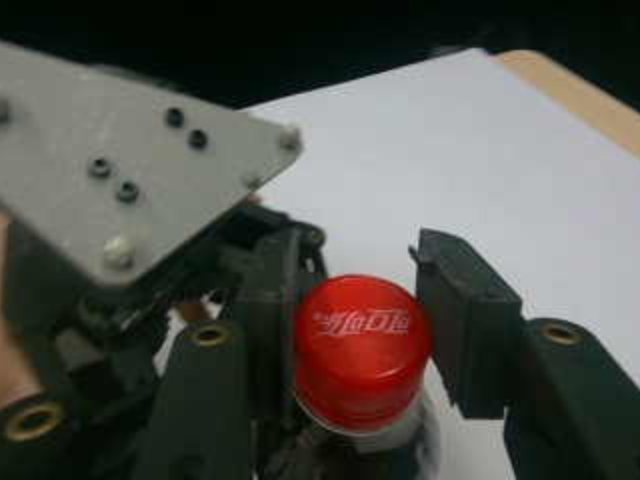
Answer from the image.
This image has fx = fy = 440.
Query: Which one is more distant from the lens: point (585, 131) or point (581, 67)?
Result: Point (581, 67).
Query: Please compute the straight-line distance between point (51, 331) and point (585, 131). Round it.
Result: Roughly 0.51 m.
Query: How far is point (469, 315) from me, looking through this camera? Round it.
Result: Roughly 0.07 m.
Query: Checking: how far is point (51, 331) from my camera right now? Round it.
Result: Roughly 0.12 m.
Query: From the camera's point of view, is point (609, 311) or point (185, 109) farther away?
Result: Point (609, 311).
